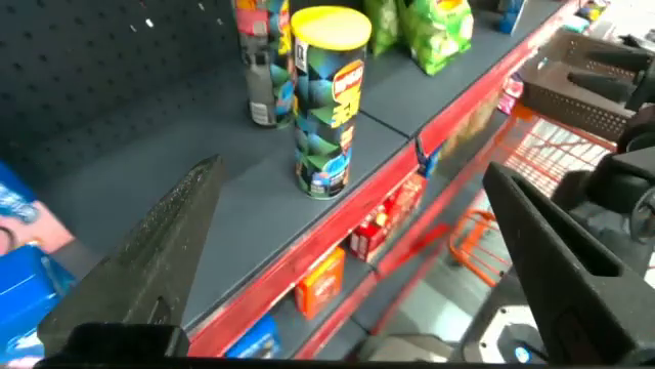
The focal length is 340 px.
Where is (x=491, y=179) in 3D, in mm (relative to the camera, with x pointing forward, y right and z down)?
(120, 60, -3)

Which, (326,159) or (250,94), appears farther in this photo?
(250,94)

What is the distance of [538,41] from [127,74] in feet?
2.952

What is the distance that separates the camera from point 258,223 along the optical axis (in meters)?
0.388

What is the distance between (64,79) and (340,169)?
326 millimetres

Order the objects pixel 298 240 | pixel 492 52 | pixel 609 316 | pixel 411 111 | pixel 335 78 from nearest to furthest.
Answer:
pixel 609 316
pixel 335 78
pixel 298 240
pixel 411 111
pixel 492 52

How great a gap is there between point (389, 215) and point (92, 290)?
72.3cm

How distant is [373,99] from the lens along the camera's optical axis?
586 millimetres

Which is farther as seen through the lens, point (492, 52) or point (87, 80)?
point (492, 52)

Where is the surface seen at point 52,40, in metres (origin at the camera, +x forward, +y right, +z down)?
(0.346, -0.287, -0.154)

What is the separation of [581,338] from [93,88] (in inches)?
19.38

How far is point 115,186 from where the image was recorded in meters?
0.408

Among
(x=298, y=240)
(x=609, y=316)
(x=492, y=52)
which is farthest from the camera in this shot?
(x=492, y=52)

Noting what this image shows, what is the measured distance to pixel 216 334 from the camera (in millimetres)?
319

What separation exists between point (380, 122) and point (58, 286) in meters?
0.457

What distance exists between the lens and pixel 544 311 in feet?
0.290

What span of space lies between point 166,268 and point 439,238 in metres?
1.403

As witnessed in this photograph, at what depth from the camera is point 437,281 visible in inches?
52.13

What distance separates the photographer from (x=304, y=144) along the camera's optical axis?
1.196ft

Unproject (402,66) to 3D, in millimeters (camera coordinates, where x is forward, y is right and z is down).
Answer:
(679, 155, -248)

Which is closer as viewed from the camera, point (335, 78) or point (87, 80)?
point (335, 78)

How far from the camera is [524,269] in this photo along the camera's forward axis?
0.098 metres

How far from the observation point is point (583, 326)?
0.246ft
